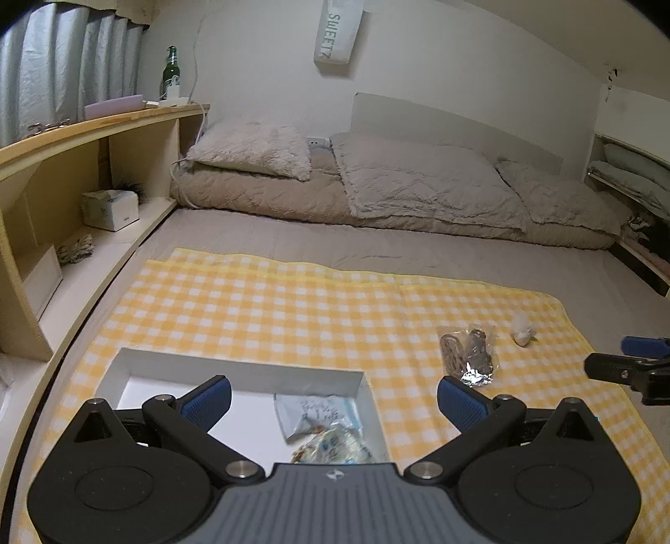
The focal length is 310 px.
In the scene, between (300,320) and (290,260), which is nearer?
(300,320)

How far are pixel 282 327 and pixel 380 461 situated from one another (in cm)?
27.3

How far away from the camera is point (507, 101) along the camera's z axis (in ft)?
3.419

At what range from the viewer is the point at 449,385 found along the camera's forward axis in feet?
0.409

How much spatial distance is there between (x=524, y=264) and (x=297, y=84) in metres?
1.038

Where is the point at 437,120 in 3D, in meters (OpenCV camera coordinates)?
(0.430, -0.778, 1.096)

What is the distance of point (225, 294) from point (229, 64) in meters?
0.975

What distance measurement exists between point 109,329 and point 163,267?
0.196 metres

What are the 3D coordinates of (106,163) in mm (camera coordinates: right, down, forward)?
(-714, -442, 702)

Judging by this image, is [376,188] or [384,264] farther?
[376,188]

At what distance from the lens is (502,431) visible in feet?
0.244

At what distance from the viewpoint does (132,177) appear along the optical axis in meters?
0.757

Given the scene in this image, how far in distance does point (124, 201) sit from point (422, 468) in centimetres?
80.5

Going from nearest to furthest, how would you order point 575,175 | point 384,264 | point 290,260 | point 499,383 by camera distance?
point 499,383 < point 290,260 < point 384,264 < point 575,175

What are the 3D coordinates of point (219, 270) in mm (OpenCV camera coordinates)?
(-229, -68, 585)

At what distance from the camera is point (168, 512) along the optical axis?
43mm

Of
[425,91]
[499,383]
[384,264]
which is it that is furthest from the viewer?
[425,91]

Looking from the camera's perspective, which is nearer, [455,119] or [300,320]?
[300,320]

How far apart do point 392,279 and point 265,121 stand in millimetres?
680

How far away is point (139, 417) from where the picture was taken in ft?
0.270

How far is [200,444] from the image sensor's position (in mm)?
69

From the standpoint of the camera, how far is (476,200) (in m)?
0.965

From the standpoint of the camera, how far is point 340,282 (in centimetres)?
63.7
